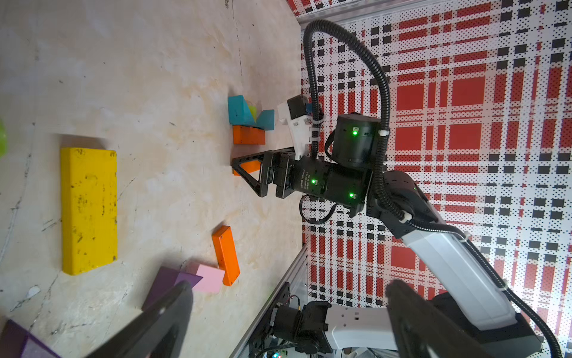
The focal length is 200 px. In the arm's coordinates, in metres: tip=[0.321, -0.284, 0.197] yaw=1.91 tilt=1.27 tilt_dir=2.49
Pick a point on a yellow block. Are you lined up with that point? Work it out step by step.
Yellow block: at (88, 166)
Going straight down, the gripper lands at: (86, 255)
Error right in the image ≈ -0.004 m
Error up in the image ≈ 0.063 m
Image right, in the arm's axes = (cos(yaw), sin(yaw)) = (cos(1.91), sin(1.91)) = (-0.333, 0.943)
Image up, in the arm's axes = (-sin(yaw), cos(yaw)) = (-0.943, -0.333)
Move = error right × image right + error up × image up = -0.004 × (-0.333, 0.943) + 0.063 × (-0.943, -0.333) = (-0.058, -0.025) m
Target = tip + move = (0.321, -0.284) + (-0.058, -0.025) = (0.263, -0.309) m
Distance to move = √((-0.058)² + (-0.025)²) = 0.063 m
Lined up (within 0.02 m)? 0.063 ≥ 0.02, so no
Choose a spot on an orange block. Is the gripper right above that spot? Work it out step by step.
Orange block: at (223, 241)
Going straight down, the gripper lands at: (86, 255)
Error right in the image ≈ 0.161 m
Error up in the image ≈ -0.023 m (as if seen from straight overhead; perspective puts the point's pixel above the landing spot)
Image right, in the arm's axes = (cos(yaw), sin(yaw)) = (cos(1.91), sin(1.91)) = (-0.333, 0.943)
Image up, in the arm's axes = (-sin(yaw), cos(yaw)) = (-0.943, -0.333)
Move = error right × image right + error up × image up = 0.161 × (-0.333, 0.943) + (-0.023) × (-0.943, -0.333) = (-0.032, 0.159) m
Target = tip + move = (0.321, -0.284) + (-0.032, 0.159) = (0.289, -0.125) m
Distance to move = √((-0.032)² + 0.159²) = 0.162 m
Lined up (within 0.02 m)? 0.162 ≥ 0.02, so no
